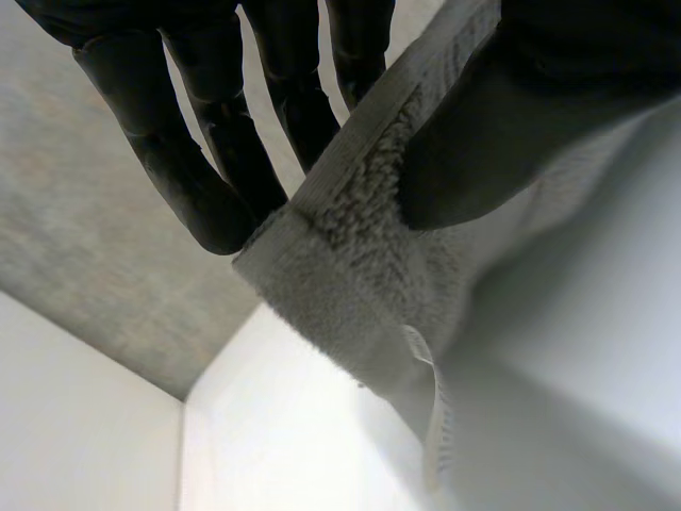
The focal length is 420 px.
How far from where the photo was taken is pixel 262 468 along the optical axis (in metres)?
0.39

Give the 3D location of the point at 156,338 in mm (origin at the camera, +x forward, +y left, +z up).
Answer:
(718, 319, -136)

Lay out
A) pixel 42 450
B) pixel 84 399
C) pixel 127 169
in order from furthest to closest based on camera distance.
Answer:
pixel 127 169
pixel 84 399
pixel 42 450

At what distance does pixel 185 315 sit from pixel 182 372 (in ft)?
0.34

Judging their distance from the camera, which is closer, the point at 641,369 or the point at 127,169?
the point at 641,369

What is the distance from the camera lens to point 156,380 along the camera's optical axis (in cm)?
72.5

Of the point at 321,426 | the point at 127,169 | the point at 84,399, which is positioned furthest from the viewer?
the point at 127,169

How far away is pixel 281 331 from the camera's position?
0.58 m

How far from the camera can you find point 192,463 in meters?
0.53

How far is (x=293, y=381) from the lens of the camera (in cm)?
46.0

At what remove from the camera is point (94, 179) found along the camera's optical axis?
649mm

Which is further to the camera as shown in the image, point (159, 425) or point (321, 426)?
point (159, 425)

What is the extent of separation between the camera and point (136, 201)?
2.210ft

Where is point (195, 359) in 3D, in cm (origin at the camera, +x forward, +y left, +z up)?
(74.5, 26.2, -17.9)

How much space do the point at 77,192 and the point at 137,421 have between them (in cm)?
36.1

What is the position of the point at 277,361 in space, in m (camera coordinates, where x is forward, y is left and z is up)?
(0.529, 0.081, -0.130)

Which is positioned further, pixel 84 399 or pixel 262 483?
pixel 84 399

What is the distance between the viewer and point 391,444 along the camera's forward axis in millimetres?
285

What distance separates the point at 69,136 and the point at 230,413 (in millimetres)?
480

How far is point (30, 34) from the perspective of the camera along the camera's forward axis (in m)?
0.59

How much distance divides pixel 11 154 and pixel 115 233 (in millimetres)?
177

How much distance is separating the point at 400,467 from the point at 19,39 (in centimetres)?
74.3

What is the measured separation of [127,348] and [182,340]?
3.51 inches
